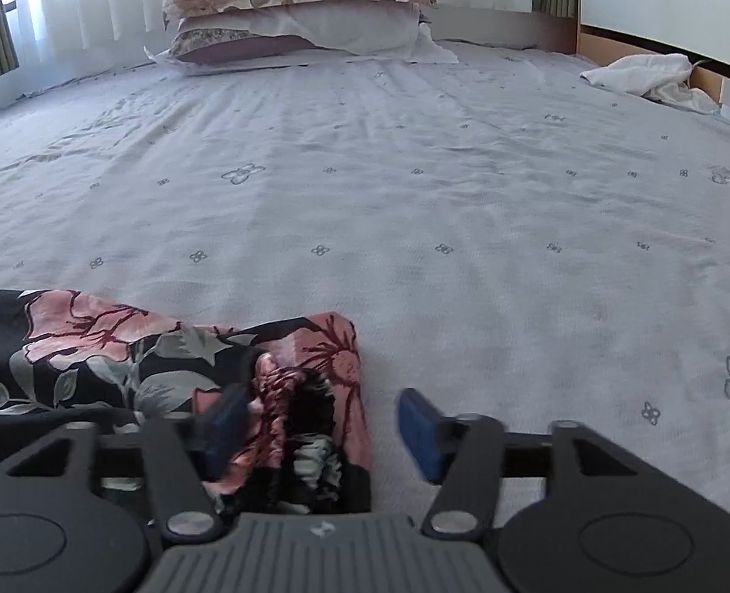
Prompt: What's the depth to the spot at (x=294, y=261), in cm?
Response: 29.8

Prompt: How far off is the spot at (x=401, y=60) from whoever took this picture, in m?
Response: 1.042

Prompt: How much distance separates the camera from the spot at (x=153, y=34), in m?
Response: 1.334

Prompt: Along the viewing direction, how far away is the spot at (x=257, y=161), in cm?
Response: 45.6

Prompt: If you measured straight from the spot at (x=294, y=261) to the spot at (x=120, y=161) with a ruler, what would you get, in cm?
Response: 35.0

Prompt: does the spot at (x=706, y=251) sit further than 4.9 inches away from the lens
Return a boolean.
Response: true

